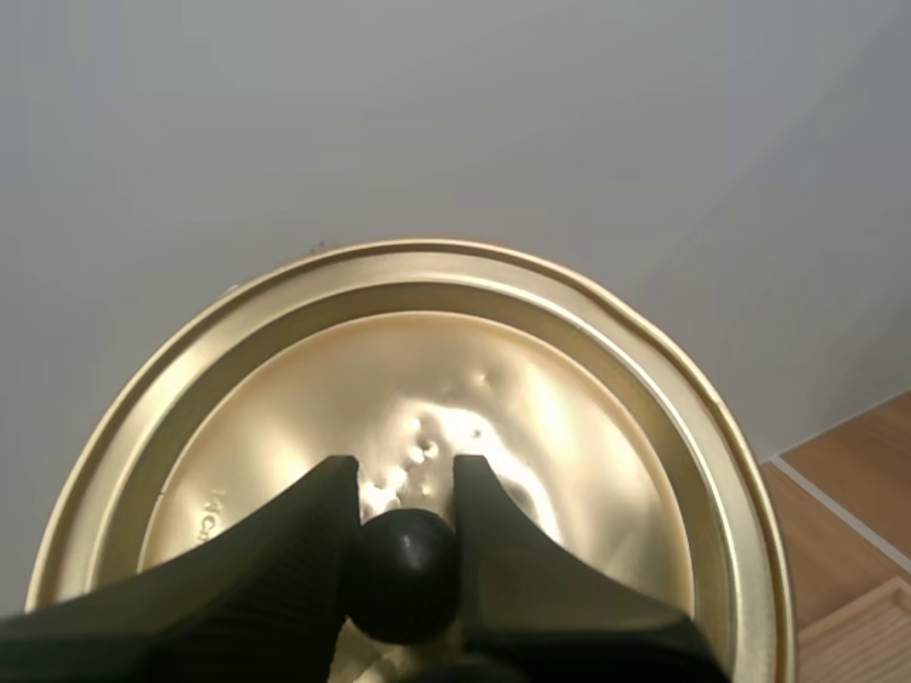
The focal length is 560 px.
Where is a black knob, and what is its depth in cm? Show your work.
Location: (402, 576)
Opposite edges: (392, 642), (409, 508)
Size in pixels = √((409 - 392)² + (642 - 508)²) = 135 px
Real size ≈ 2.6 cm
Distance from the camera = focal length · real size / size in pixels = 560 · 2.6 / 135 = 10.8 cm
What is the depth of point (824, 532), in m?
0.542
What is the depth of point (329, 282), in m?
0.151
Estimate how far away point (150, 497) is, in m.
0.138
